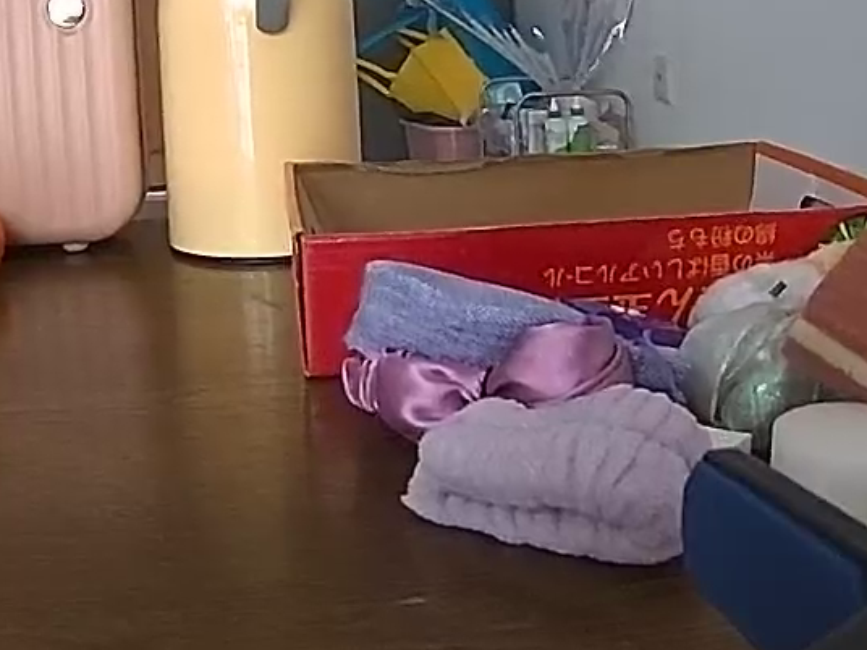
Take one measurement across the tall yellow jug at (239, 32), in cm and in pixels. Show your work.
Real size ≈ 13.4 cm
Edges: (159, 37), (353, 26)
Size in the image = √((353 − 159)² + (37 − 26)²) = 194 px
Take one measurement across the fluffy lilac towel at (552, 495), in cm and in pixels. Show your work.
Real size ≈ 5.1 cm
Edges: (542, 549), (571, 400)
Size in the image = √((571 − 542)² + (549 − 400)²) = 152 px
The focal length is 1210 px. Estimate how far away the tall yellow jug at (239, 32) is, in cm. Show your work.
Depth = focal length × real size / size in the image = 1210 × 13.4 / 194 = 83.6 cm
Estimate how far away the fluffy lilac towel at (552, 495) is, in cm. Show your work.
Depth = focal length × real size / size in the image = 1210 × 5.1 / 152 = 40.6 cm
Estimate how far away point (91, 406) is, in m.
0.553
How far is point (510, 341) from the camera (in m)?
0.466
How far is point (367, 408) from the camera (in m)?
0.533
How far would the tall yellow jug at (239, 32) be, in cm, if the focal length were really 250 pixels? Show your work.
Depth = focal length × real size / size in the image = 250 × 13.4 / 194 = 17.3 cm
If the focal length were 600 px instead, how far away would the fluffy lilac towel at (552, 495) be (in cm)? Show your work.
Depth = focal length × real size / size in the image = 600 × 5.1 / 152 = 20.1 cm
